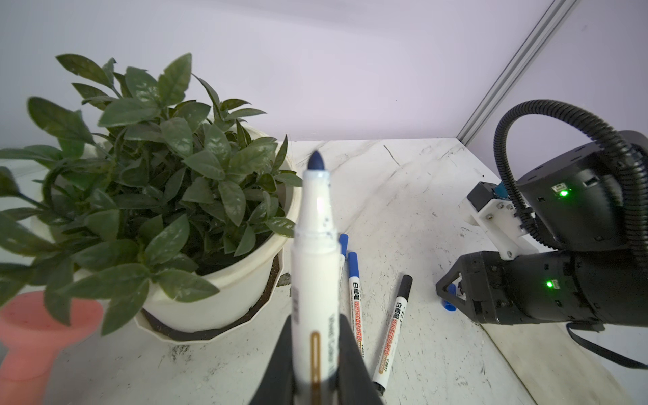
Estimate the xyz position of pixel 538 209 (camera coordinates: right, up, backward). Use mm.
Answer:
(182, -8, -188)

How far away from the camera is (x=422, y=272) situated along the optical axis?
33.7 cm

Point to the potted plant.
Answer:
(157, 196)

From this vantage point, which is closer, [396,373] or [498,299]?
[498,299]

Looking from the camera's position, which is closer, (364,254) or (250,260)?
(250,260)

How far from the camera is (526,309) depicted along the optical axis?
216 mm

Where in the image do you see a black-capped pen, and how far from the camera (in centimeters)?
(393, 326), 26.5 centimeters

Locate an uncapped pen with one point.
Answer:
[315, 245]

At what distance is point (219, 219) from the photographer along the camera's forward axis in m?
0.131

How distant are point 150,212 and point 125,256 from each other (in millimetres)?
40

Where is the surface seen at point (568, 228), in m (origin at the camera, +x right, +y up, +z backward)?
(0.190, -0.020, -0.173)

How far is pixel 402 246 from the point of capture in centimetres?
36.0

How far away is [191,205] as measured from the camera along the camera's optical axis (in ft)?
0.463

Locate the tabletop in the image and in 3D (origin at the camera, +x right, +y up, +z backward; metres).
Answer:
[403,196], at (0.164, 0.005, -0.438)

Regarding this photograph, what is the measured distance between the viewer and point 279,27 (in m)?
0.349

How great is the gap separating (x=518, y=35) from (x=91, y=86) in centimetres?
75.2

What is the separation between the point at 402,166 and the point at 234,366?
44.6 cm

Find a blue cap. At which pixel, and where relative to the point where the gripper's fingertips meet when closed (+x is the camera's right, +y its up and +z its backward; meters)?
[449, 305], offset (0.177, -0.082, -0.210)

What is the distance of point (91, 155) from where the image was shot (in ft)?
0.378

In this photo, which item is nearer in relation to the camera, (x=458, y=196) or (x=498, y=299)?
(x=498, y=299)

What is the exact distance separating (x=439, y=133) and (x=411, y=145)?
143 mm

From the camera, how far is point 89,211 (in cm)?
11.1
